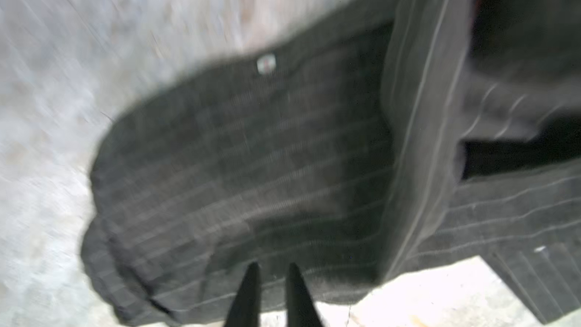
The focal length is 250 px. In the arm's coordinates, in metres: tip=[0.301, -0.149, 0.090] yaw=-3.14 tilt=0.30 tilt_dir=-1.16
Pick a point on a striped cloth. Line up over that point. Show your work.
Striped cloth: pixel (248, 154)
Going straight down, the gripper lands at: (281, 201)
Gap right in the picture ≈ -0.020 m
Gap up in the picture ≈ 0.026 m
Picture right, in the arm's axes = (cos(yaw), sin(yaw)) = (cos(-3.14), sin(-3.14)) = (-1.000, -0.002)
Picture up, in the arm's axes = (-sin(yaw), cos(yaw)) = (0.002, -1.000)
Move = gap right × picture right + gap up × picture up = -0.020 × (-1.000, -0.002) + 0.026 × (0.002, -1.000) = (0.020, -0.026) m
New position = tip + move = (0.301, -0.149) + (0.020, -0.026) = (0.321, -0.175) m
Length of the move = √(0.020² + (-0.026)²) = 0.033 m
Lined up to begin with (within 0.02 m)? 0.033 ≥ 0.02, so no
